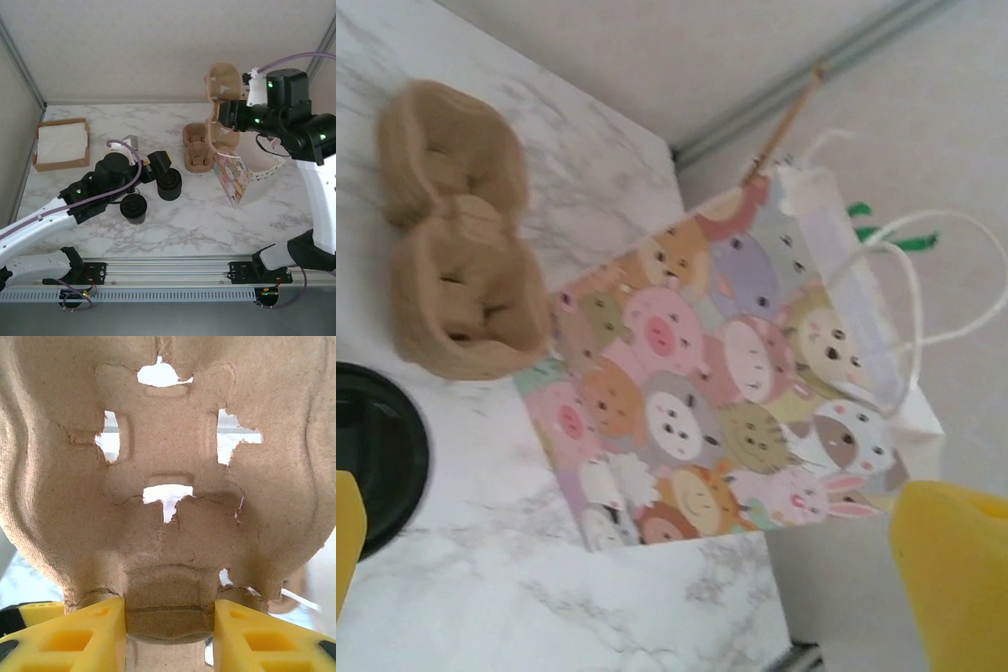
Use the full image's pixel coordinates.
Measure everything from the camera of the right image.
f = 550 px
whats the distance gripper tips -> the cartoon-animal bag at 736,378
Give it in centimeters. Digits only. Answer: 25.0
